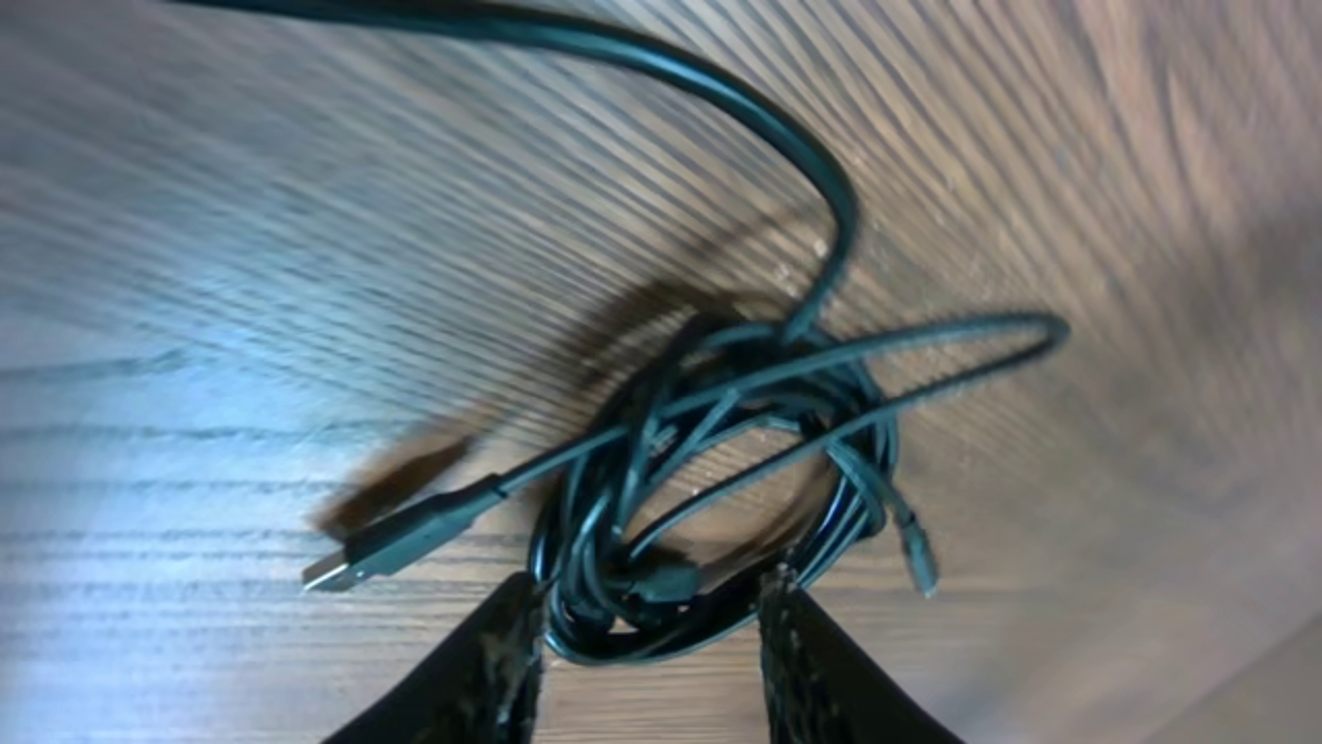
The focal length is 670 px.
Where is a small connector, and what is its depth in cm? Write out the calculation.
Pixel: (387, 546)
Opposite edges: (305, 584), (503, 491)
Span in pixels = sqrt((503 - 305)^2 + (584 - 491)^2) = 219 px
Real span ≈ 5.5 cm
Depth = focal length * real span / span in pixels = 670 * 5.5 / 219 = 16.8 cm
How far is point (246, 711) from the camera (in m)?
0.19
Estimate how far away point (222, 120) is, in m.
0.10
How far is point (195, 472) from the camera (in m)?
0.14
